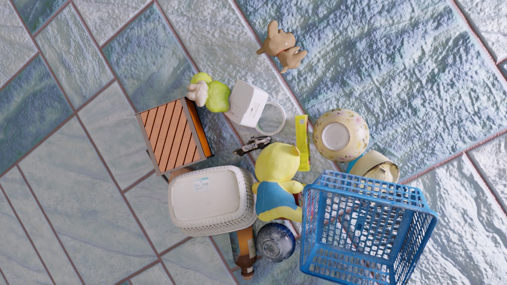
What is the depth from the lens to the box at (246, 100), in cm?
98.3
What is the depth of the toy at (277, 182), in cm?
92.2
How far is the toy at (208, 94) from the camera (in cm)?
96.4
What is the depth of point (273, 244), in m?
0.984
